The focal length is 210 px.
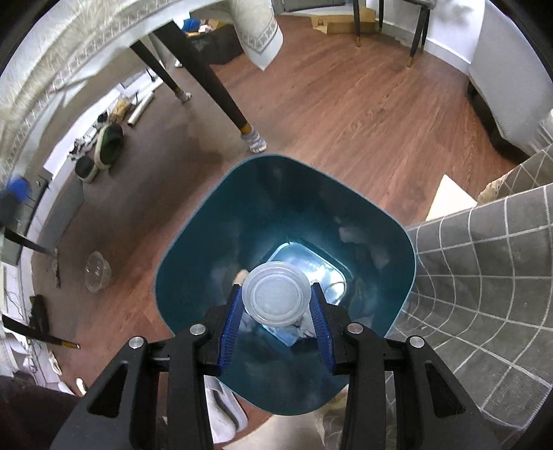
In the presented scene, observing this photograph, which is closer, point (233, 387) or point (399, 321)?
point (233, 387)

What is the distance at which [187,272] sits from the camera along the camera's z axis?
245 mm

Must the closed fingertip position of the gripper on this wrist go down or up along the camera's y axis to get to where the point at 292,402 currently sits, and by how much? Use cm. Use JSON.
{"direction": "down", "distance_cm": 12.5}

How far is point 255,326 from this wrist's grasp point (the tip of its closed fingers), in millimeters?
306

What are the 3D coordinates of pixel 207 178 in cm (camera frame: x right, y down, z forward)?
(-20.2, -16.1, 58.5)

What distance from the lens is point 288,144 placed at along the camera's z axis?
1.883 feet

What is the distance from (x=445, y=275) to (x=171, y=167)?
2.475 ft

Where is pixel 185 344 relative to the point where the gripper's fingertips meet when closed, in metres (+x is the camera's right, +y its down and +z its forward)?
(-0.035, 0.005, -0.063)

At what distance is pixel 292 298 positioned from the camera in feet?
0.37

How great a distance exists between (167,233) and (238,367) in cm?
46.6

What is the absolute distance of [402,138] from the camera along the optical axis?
0.52m

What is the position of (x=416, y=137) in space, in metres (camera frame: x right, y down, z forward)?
(0.447, -0.303, 0.516)

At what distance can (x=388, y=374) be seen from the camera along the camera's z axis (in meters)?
0.16

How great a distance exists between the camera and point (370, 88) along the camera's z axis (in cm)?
61.1

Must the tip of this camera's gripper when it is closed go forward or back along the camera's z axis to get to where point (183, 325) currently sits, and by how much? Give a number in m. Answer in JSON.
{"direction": "forward", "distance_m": 0.073}

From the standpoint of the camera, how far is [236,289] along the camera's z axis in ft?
0.37

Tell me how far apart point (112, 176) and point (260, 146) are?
0.69 metres

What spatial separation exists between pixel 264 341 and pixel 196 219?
270mm

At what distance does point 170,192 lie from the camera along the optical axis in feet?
1.96

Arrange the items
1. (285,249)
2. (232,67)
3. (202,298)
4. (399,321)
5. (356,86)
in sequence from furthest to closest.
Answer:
(232,67)
(356,86)
(285,249)
(202,298)
(399,321)

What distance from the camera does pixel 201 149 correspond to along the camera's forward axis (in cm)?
63.0

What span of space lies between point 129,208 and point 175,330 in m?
0.63

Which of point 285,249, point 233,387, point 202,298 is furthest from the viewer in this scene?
point 285,249

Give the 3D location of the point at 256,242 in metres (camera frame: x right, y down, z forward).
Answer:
(-0.036, 0.016, 0.392)

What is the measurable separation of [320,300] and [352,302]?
1.039ft

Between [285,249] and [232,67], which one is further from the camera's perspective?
[232,67]

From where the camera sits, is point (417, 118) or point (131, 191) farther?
point (131, 191)
